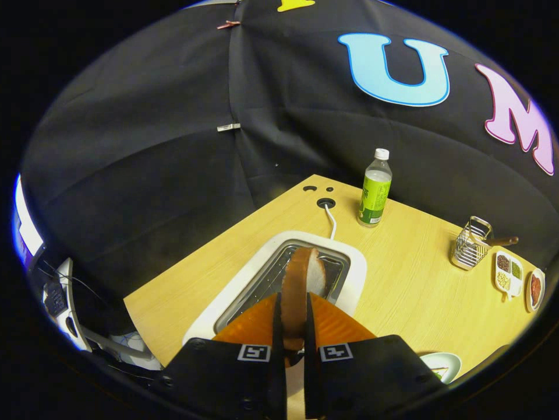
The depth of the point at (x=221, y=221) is 89.4 centimeters.
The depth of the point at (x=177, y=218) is 71.4 centimeters.
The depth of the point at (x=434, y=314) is 20.9 centimeters.
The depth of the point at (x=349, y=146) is 58.4 centimeters.
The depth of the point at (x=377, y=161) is 36.3 centimeters.
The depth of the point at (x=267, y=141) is 75.8 centimeters.
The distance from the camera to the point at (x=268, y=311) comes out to 10.7 centimeters.
